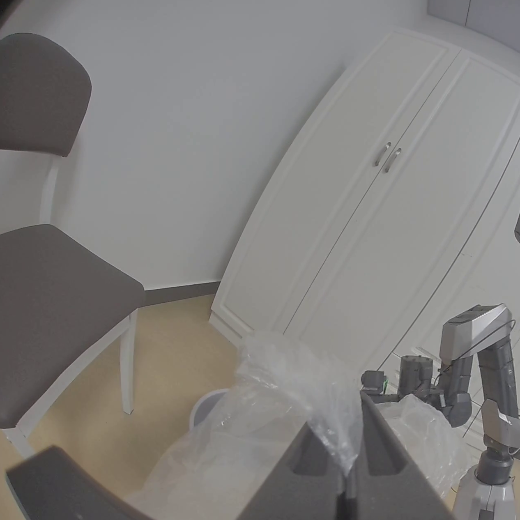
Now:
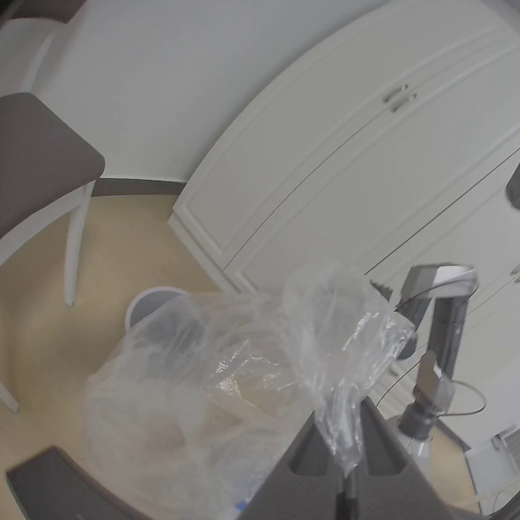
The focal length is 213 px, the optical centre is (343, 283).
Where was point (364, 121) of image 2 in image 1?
[363, 190]
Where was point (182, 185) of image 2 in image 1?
[216, 284]
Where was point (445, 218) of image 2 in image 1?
[466, 255]
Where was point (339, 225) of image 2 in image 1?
[368, 293]
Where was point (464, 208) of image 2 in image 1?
[480, 240]
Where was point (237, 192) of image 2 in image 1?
[266, 283]
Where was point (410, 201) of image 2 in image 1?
[427, 251]
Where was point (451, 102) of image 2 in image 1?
[433, 145]
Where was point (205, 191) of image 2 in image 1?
[237, 287]
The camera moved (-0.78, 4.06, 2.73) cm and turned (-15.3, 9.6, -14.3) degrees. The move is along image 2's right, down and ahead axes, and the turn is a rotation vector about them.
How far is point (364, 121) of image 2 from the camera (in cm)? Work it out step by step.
In image 1: (363, 190)
Lens distortion: too large to triangulate
Depth by eye: about 61.5 cm
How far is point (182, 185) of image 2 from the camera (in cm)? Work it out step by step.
In image 1: (216, 284)
Lens distortion: too large to triangulate
Depth by eye: about 93.5 cm
